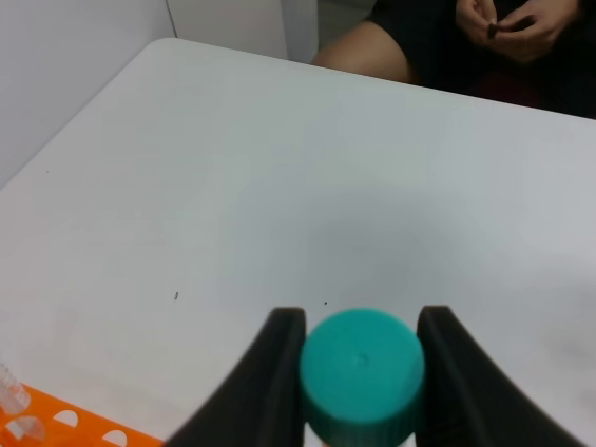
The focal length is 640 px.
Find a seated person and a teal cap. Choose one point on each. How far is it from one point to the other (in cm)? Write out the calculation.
Seated person: at (506, 25), depth ≈ 85.2 cm
Teal cap: at (363, 372), depth ≈ 9.5 cm
Offset in the image plane ≈ 33.1 cm
Depth offset = 85.2 - 9.5 = 75.7 cm
Total distance = √(offset in the image plane² + depth offset²) = √(33.1² + 75.7²) = 82.6 cm
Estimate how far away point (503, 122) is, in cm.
67.1
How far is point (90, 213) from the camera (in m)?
0.58
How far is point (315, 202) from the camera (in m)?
0.58
